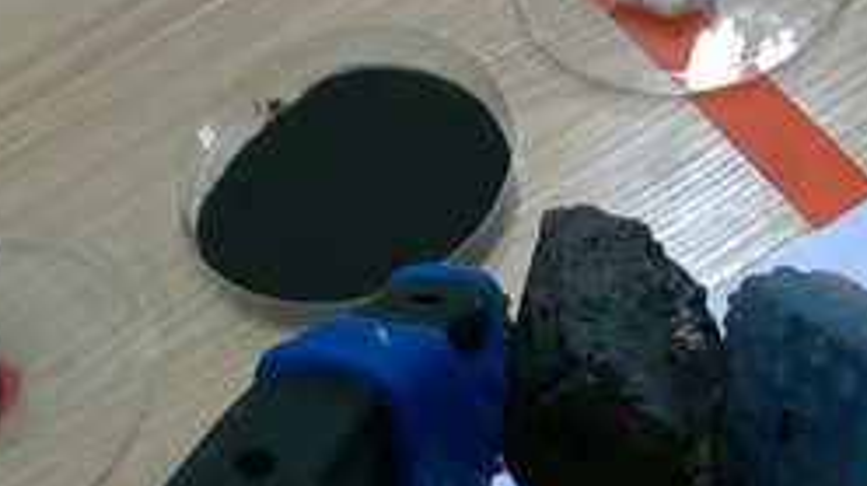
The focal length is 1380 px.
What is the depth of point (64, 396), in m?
0.324
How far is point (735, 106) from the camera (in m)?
0.341
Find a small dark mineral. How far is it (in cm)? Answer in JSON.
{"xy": [613, 417], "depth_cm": 12.4}
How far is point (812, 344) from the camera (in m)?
0.113
